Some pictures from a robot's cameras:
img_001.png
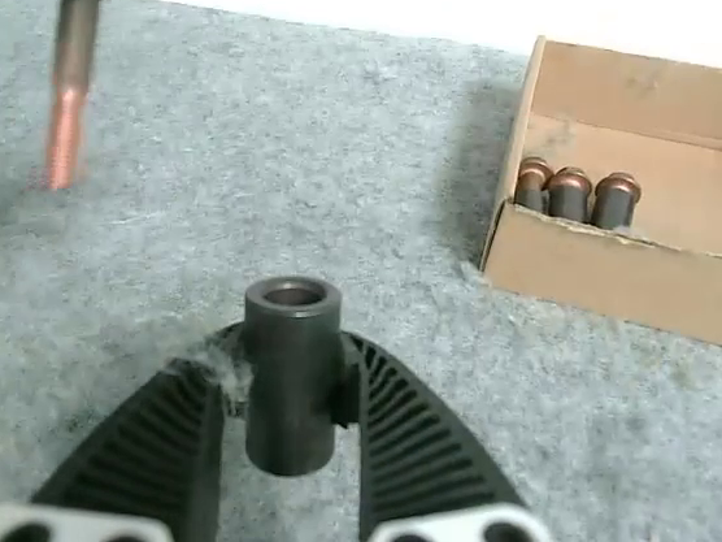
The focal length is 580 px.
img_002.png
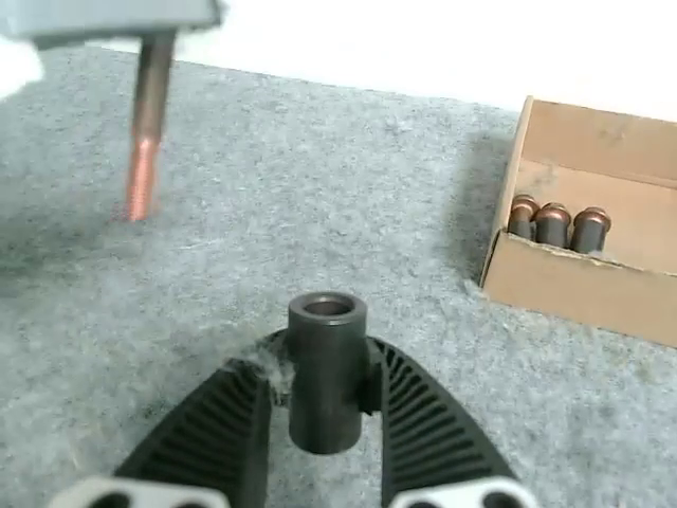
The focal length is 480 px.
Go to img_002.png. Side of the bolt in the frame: left.
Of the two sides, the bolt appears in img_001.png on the left.
